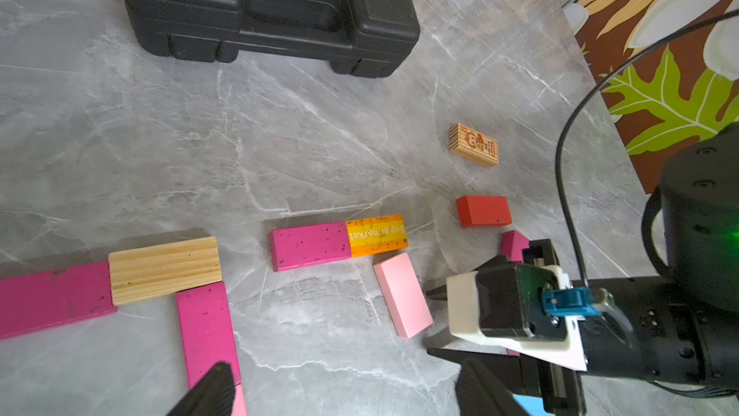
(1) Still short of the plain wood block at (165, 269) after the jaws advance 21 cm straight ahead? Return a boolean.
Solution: false
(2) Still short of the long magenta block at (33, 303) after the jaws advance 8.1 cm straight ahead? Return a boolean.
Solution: false
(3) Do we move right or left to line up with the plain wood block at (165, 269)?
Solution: left
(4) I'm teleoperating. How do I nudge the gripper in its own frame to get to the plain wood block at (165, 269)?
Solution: left 11.1 cm; down 3.1 cm; forward 9.1 cm
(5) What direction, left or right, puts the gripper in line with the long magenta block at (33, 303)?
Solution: left
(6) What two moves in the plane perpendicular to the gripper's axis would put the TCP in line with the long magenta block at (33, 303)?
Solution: left 16.4 cm; down 2.8 cm
